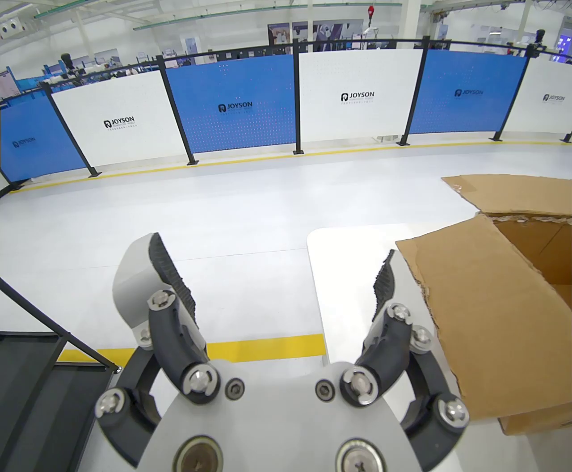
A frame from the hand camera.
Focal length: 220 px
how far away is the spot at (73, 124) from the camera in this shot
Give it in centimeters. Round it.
223 cm.
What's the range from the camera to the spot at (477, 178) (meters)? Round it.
0.35 m.
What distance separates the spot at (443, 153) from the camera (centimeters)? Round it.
240 cm.
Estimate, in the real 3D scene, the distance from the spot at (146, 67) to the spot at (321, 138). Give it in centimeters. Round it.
208 cm.
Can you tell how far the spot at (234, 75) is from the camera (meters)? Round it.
2.13 m.
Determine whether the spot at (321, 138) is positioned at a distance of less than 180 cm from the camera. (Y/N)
N.
